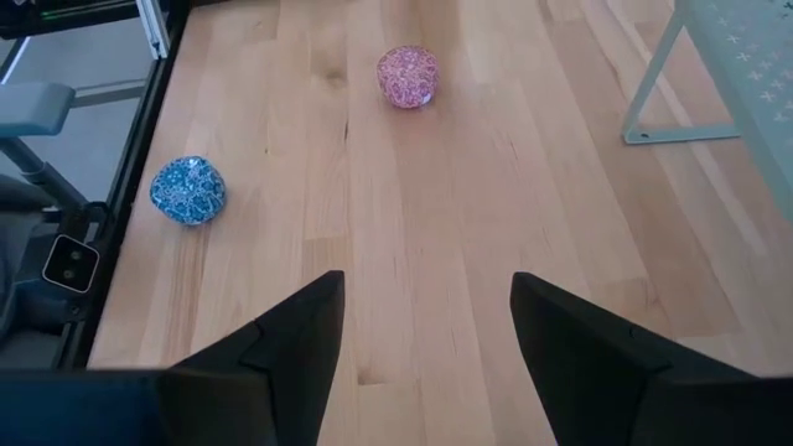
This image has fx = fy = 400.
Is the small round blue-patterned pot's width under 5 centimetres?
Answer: no
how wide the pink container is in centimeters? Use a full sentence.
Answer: Edge to edge, the pink container spans 6 centimetres.
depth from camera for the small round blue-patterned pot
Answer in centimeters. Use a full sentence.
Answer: From the look of it, the small round blue-patterned pot is 37 centimetres from the camera.
